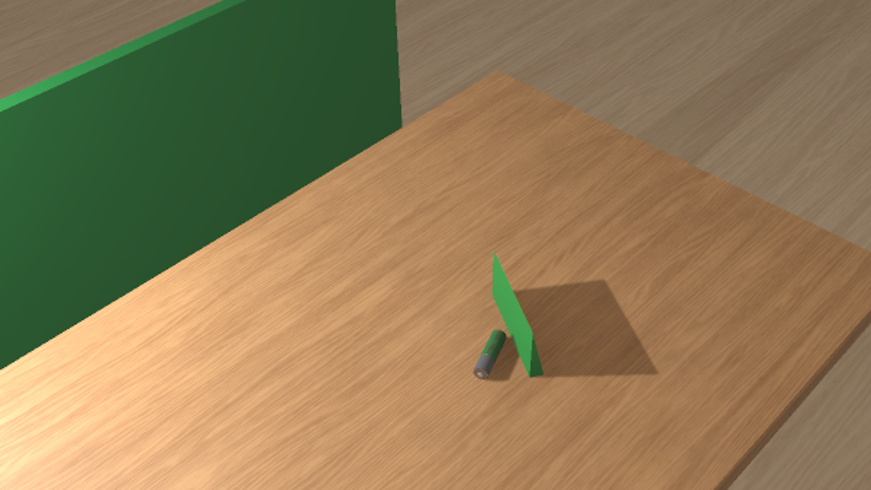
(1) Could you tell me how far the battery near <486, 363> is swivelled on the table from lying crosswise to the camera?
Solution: Roughly 68 deg
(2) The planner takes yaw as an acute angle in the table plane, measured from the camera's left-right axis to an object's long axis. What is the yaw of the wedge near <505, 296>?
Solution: Roughly 75 deg
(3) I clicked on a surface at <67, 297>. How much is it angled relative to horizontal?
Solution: Roughly 90 deg
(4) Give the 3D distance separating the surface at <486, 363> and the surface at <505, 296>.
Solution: Roughly 69mm
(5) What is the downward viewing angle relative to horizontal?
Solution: Roughly 42 deg
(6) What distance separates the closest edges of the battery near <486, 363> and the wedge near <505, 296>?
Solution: Roughly 6mm
